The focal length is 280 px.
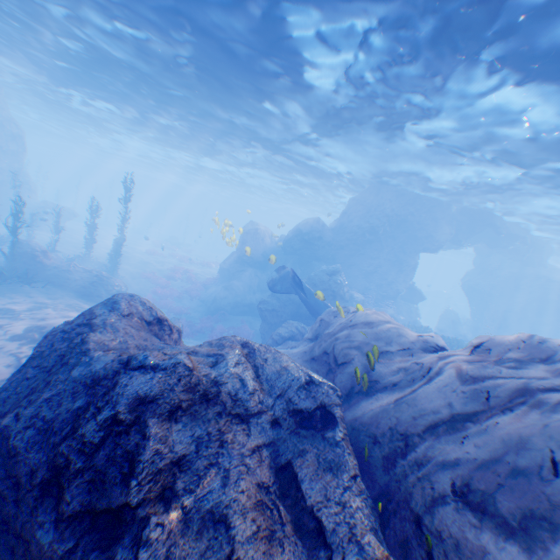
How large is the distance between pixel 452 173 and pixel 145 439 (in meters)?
21.2

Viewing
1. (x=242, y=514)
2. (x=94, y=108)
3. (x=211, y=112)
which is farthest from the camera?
(x=94, y=108)

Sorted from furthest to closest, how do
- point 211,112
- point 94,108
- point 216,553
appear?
point 94,108, point 211,112, point 216,553

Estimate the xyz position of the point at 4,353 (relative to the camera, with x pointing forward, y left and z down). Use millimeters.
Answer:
(7418, 7290, 1959)

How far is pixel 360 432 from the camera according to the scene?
4.82 metres

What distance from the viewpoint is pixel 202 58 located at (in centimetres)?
1274

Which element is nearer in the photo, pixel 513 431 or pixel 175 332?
pixel 513 431

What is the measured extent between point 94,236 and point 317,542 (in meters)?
25.8

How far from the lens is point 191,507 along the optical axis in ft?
9.96

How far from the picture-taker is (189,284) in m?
27.6

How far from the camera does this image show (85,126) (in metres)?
33.6

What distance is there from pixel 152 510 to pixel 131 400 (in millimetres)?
1116

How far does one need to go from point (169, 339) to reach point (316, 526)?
15.1 ft

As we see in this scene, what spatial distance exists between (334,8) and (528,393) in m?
10.7

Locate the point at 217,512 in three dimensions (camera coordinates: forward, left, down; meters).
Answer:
(3.05, 0.68, 2.53)

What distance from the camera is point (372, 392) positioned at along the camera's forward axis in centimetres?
583

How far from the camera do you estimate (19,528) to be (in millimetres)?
2854

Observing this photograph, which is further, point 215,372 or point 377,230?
point 377,230

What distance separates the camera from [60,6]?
11.8 metres

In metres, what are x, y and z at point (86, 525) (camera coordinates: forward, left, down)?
(2.81, 1.94, 2.46)

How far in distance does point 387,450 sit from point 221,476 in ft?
8.48

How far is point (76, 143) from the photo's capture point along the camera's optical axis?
49781 millimetres

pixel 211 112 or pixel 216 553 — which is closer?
pixel 216 553
